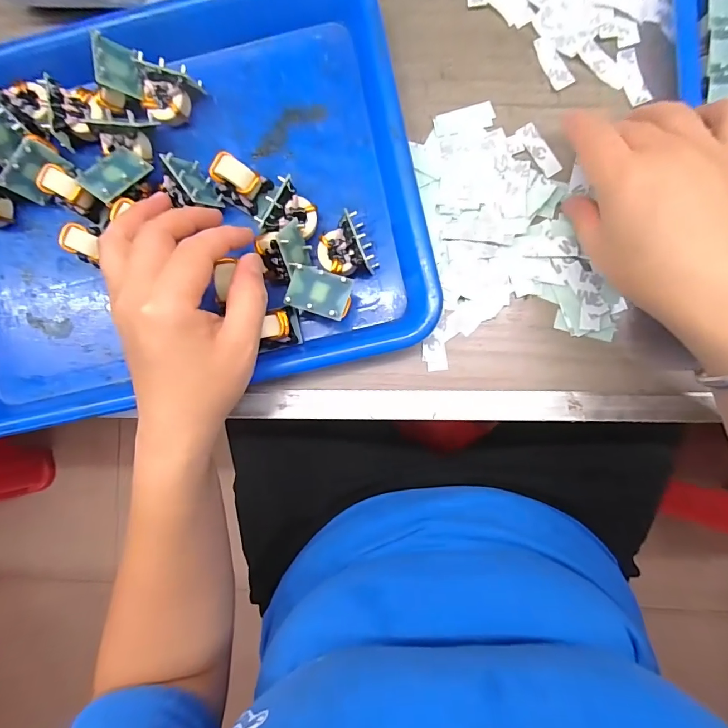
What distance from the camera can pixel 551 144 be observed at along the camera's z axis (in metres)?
0.268

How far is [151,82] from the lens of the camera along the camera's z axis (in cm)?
26.0

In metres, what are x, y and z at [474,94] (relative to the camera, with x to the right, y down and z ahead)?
(0.075, -0.184, 0.272)

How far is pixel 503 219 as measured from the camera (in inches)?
10.26

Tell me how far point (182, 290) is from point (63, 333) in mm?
156

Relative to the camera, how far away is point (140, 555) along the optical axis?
24.2 centimetres

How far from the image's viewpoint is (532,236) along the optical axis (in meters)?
0.267

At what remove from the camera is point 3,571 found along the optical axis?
5.038 feet

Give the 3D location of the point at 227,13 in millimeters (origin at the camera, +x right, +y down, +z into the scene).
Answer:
(-94, -241, 274)

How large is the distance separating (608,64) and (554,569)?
1.170 feet

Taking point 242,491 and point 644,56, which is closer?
point 644,56

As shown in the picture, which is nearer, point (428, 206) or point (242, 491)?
point (428, 206)

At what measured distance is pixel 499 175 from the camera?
10.41 inches

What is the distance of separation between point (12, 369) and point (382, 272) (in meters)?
0.274

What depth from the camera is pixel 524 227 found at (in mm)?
259

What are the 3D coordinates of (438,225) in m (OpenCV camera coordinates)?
(0.050, -0.092, 0.264)

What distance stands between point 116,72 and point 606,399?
38.4 centimetres

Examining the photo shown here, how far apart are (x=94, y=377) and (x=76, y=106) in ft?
0.596

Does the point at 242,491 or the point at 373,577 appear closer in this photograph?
the point at 373,577

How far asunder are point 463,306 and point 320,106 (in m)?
0.171

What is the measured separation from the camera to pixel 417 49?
275 millimetres
